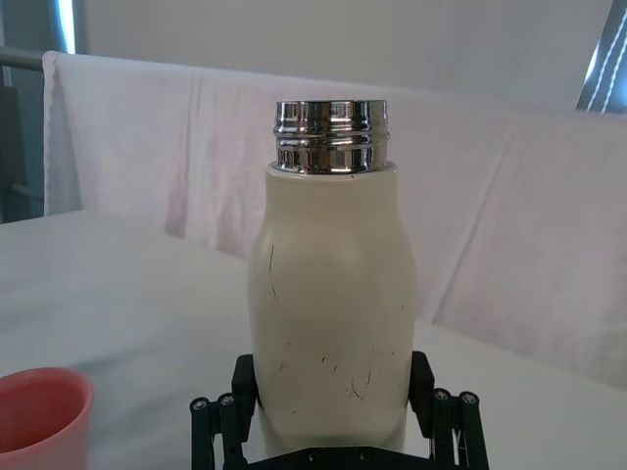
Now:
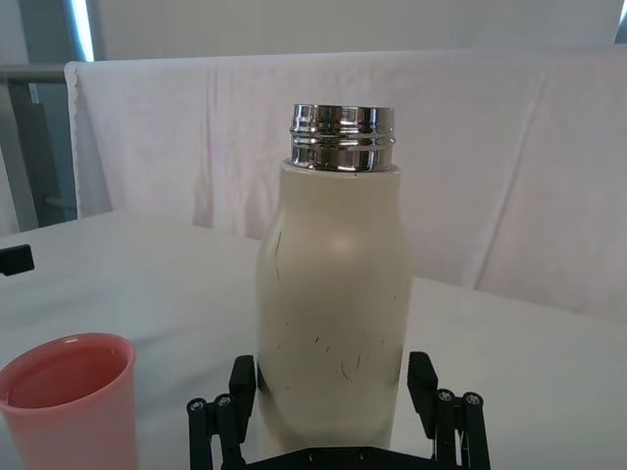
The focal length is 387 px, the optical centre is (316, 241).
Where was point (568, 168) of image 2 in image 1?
[527, 218]
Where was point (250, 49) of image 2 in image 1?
[237, 58]
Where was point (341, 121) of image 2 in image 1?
moved
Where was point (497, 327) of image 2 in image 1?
[449, 365]
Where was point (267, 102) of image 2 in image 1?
[249, 119]
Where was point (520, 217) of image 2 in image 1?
[481, 258]
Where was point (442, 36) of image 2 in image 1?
[424, 71]
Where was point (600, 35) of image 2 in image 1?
[567, 90]
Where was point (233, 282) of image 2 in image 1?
[200, 300]
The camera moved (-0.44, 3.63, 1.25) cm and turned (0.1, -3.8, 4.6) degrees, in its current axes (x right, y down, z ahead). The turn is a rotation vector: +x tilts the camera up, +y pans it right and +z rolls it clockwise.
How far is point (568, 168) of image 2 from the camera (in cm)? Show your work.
Match in image 1: (527, 218)
Lens distortion: small
Corrected for the turn = (527, 218) rotated by (-0.1, 3.8, -4.6) degrees = (559, 199)
Parallax in y = 199 - 168 = 31 px
Pixels from centre = 199 - 241 = -42 px
Depth = (focal length * move down - pixels from centre * move ahead) / parallax = (387 * 3.63 - (-42) * 1.25) / 31 = (1404.81 - (-52.5)) / 31 = 1457.31 / 31 = 47.0 cm
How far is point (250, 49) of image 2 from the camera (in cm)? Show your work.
Match in image 1: (237, 58)
Lens distortion: small
Corrected for the turn = (237, 58) rotated by (-0.1, 3.8, -4.6) degrees = (249, 67)
Parallax in y = 67 - 49 = 18 px
Pixels from centre = 67 - 241 = -174 px
Depth = (focal length * move down - pixels from centre * move ahead) / parallax = (387 * 3.63 - (-174) * 1.25) / 18 = (1404.81 - (-217.5)) / 18 = 1622.31 / 18 = 90.1 cm
